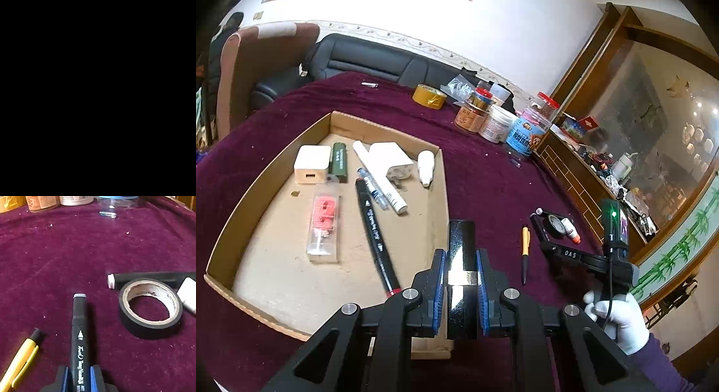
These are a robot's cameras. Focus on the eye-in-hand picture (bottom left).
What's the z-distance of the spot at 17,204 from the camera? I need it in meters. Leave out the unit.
0.44

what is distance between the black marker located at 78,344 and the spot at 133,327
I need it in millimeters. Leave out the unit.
46

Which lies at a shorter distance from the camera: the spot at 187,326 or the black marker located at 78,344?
black marker located at 78,344

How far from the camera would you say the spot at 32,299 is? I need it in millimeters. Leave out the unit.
173

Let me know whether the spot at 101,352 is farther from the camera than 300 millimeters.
no

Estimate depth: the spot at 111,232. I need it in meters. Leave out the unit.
0.27

